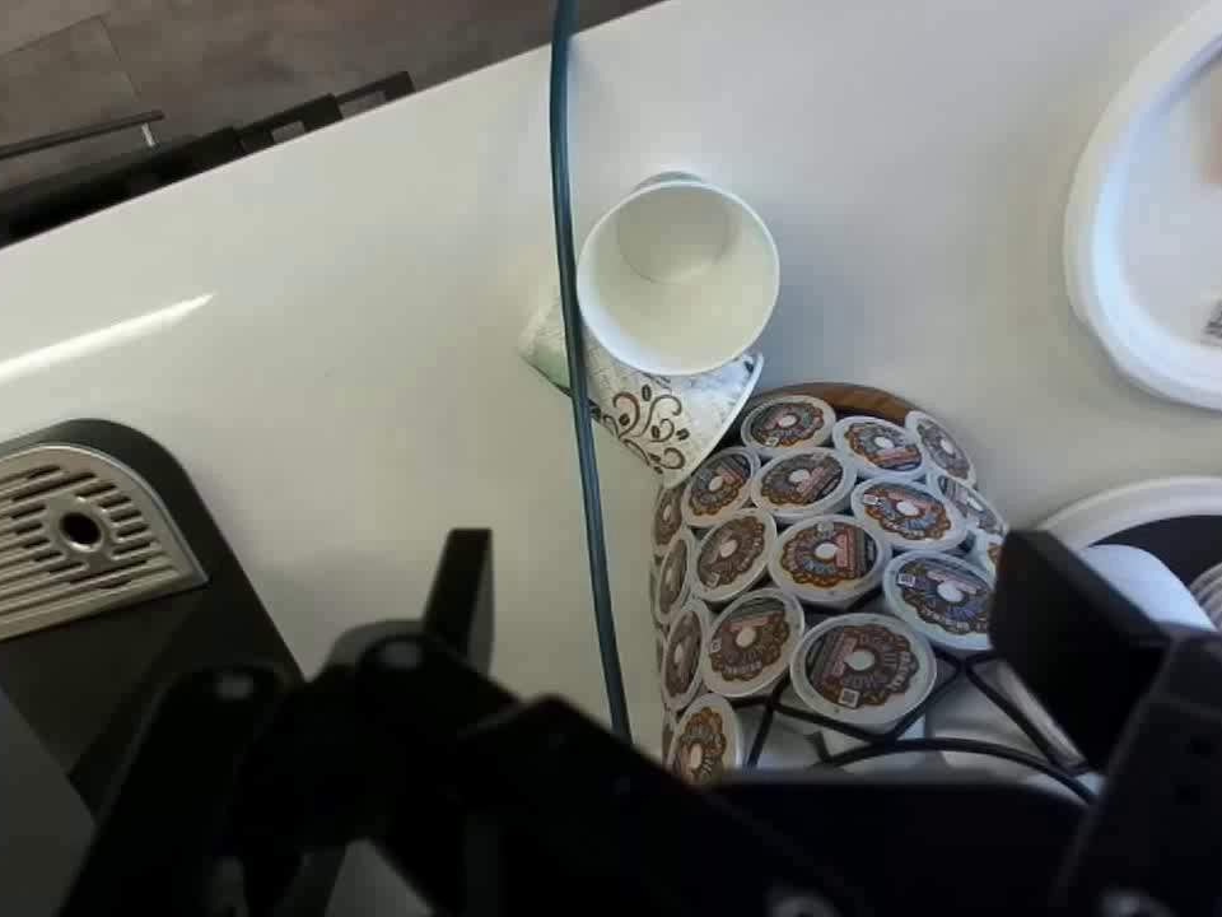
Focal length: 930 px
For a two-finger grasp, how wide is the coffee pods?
4.4 cm
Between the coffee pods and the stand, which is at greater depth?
the stand
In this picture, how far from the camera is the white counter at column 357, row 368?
56.1 cm
